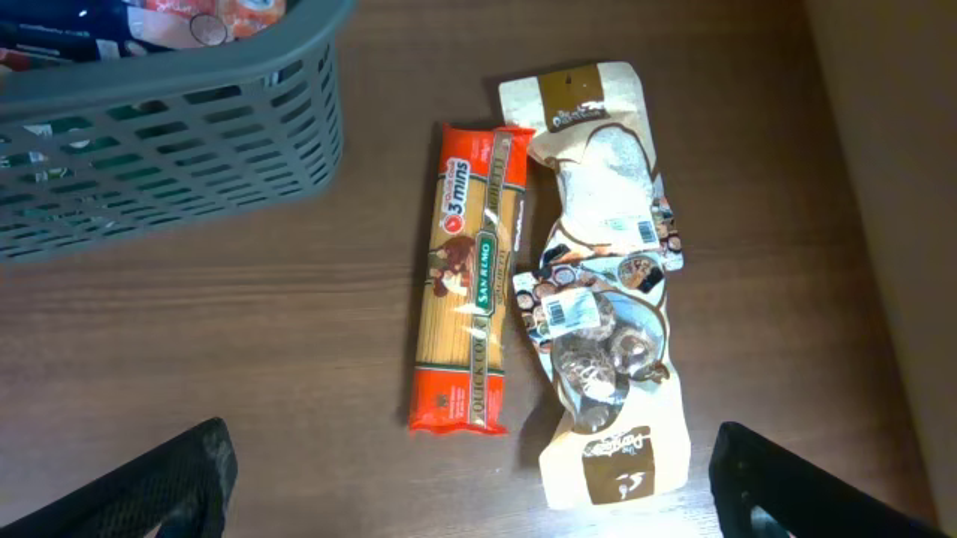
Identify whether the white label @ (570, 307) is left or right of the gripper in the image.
Right.
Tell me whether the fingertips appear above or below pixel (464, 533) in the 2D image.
Above.
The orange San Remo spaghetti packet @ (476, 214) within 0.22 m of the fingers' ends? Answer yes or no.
No.
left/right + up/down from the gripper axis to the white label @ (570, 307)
Right: 3.5 in; down: 6.1 in.
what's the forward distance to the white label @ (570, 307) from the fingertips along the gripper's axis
Approx. 13.3 in.
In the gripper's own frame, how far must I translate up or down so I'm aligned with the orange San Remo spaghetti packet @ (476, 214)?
Down: 2.9 in.
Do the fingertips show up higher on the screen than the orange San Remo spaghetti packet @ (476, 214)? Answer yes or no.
No.
